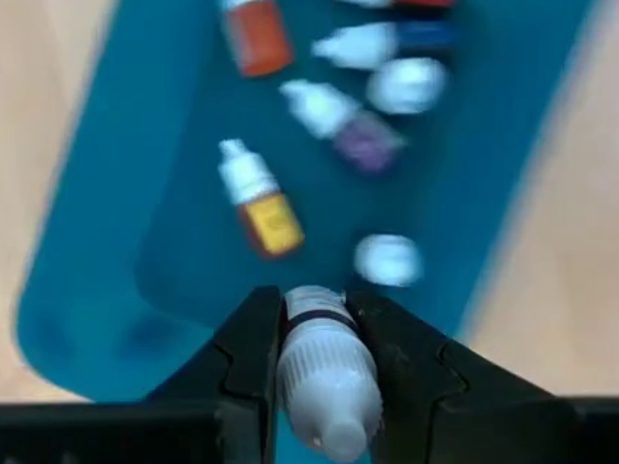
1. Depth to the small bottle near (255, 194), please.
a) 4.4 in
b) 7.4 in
b
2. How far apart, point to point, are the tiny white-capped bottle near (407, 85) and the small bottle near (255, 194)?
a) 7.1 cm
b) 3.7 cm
a
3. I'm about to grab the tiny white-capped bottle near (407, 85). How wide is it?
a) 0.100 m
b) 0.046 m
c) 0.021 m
c
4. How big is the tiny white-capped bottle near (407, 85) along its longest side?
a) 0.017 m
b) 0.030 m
b
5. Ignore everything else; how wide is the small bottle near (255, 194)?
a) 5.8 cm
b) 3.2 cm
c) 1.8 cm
c
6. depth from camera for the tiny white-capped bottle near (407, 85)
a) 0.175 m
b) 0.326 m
a
